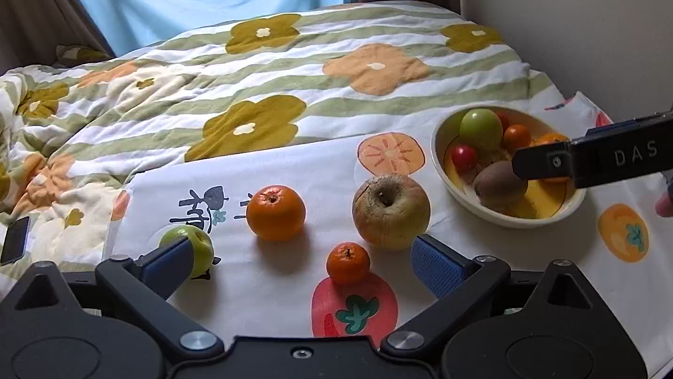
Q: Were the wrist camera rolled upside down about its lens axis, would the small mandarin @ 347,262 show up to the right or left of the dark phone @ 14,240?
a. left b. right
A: a. left
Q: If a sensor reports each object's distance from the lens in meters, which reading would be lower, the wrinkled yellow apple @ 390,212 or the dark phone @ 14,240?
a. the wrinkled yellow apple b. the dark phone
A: a. the wrinkled yellow apple
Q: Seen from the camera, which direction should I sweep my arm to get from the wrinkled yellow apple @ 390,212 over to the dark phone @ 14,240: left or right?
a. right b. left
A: b. left
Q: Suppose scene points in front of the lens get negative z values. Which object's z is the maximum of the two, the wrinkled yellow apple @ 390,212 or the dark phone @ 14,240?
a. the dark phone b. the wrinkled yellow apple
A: b. the wrinkled yellow apple
